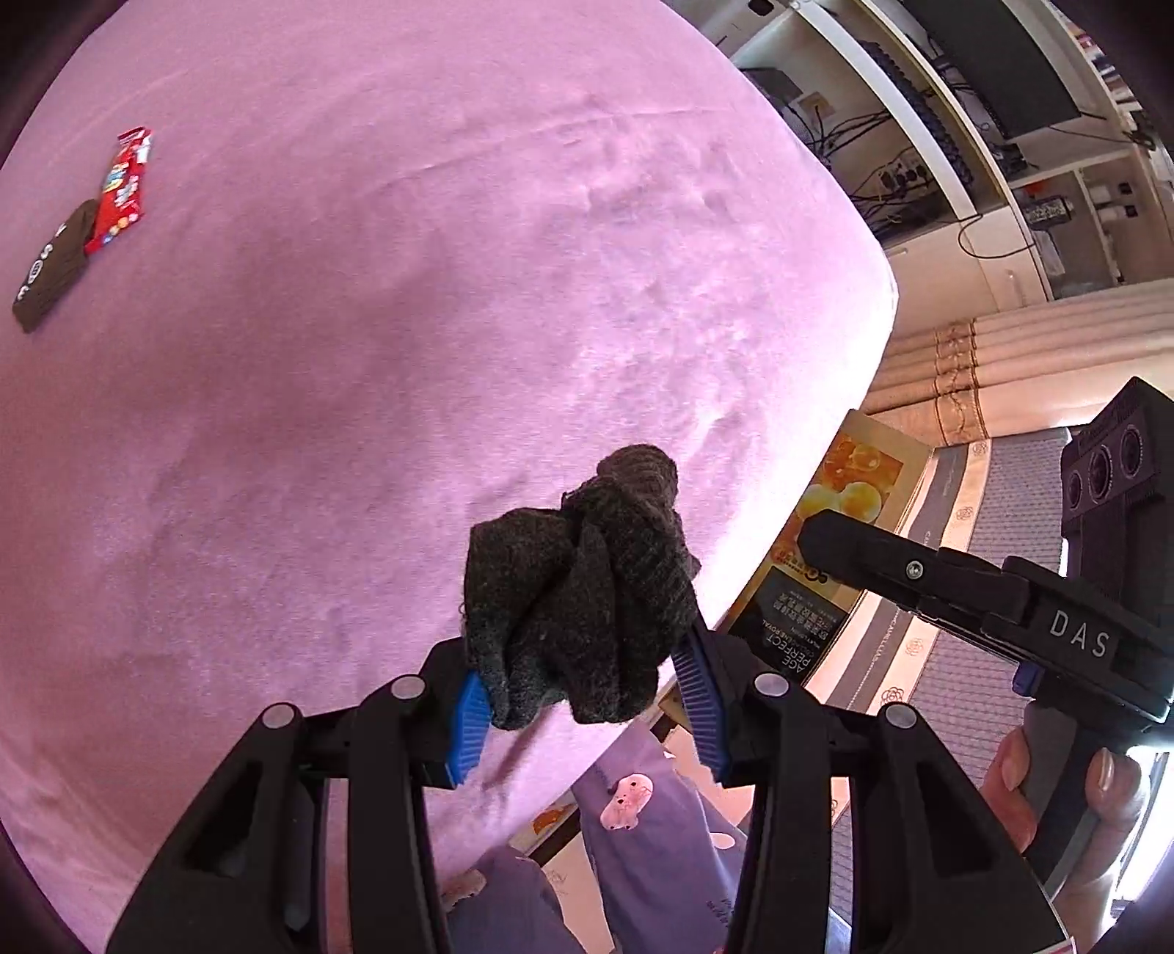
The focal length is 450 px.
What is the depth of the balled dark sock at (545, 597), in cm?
9.2
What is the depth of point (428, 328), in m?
0.220
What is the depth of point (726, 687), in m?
0.080
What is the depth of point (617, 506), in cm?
9.3
